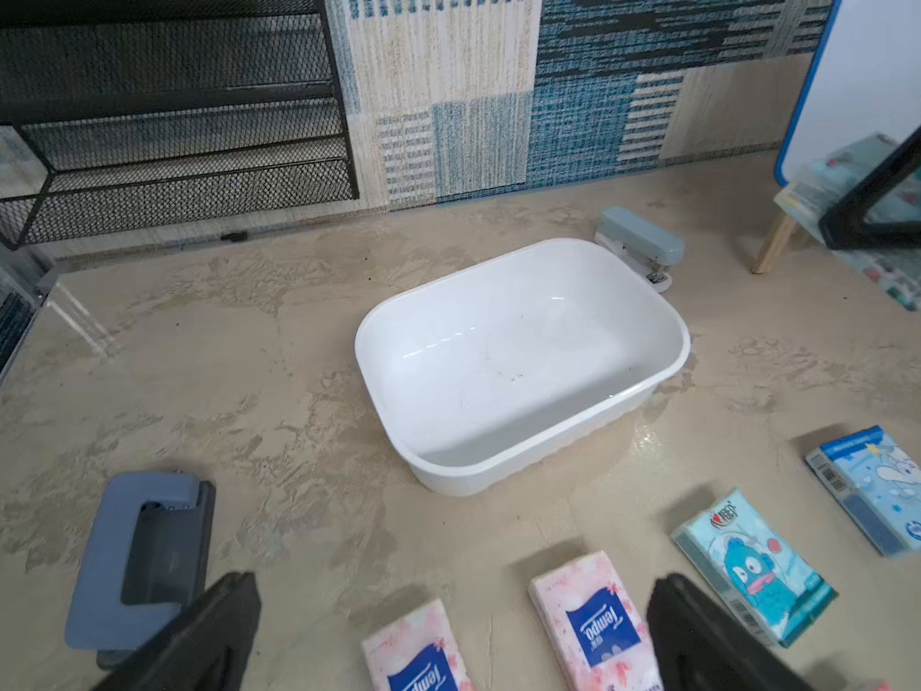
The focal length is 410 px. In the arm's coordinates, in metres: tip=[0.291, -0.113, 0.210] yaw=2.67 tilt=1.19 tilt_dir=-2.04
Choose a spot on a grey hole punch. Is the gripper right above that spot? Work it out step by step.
Grey hole punch: at (140, 563)
Where the gripper would land: (461, 678)
Offset right in the image ~ -0.213 m
Offset up in the image ~ 0.061 m
Image right, in the arm's axes = (cos(yaw), sin(yaw)) = (cos(2.67), sin(2.67)) = (-0.891, 0.454)
Image up, in the arm's axes = (-sin(yaw), cos(yaw)) = (-0.454, -0.891)
Move = offset right * image right + offset up * image up = -0.213 * (-0.891, 0.454) + 0.061 * (-0.454, -0.891) = (0.162, -0.151) m
Target = tip + move = (0.291, -0.113) + (0.162, -0.151) = (0.453, -0.264) m
Length of the move = sqrt(0.162**2 + (-0.151)**2) = 0.221 m
Lined up (within 0.02 m)? 0.221 >= 0.02, so no
